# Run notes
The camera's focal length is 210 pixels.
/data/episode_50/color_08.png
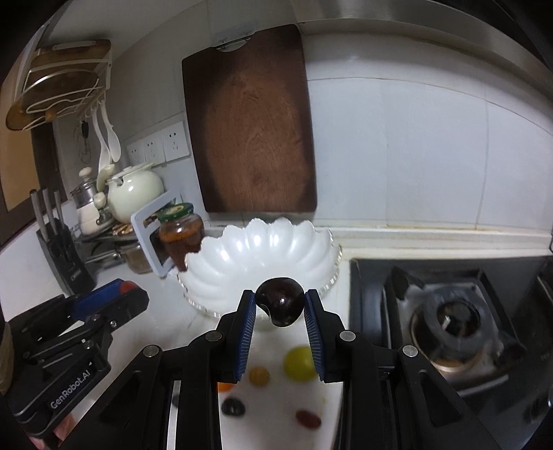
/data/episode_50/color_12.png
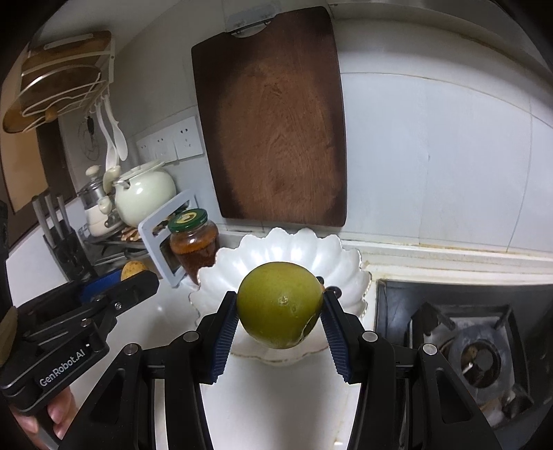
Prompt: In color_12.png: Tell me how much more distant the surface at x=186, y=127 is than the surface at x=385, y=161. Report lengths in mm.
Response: Around 87 millimetres, I think.

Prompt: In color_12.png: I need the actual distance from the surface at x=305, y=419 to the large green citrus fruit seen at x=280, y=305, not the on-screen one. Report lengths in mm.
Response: 216 millimetres or so.

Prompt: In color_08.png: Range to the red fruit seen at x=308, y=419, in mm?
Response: About 167 millimetres from the camera.

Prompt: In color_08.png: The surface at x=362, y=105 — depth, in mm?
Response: About 322 millimetres.

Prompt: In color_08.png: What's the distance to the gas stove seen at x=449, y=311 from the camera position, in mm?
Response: The depth is 207 millimetres.

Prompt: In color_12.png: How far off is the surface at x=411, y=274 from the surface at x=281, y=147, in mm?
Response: Straight line: 343 millimetres.

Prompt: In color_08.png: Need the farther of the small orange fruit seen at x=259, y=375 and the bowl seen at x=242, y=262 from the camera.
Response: The bowl, I'd say.

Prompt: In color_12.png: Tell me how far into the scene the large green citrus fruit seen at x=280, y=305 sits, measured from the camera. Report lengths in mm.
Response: It's roughly 96 millimetres from the lens.

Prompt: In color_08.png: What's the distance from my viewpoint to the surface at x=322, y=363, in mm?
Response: Looks like 66 millimetres.

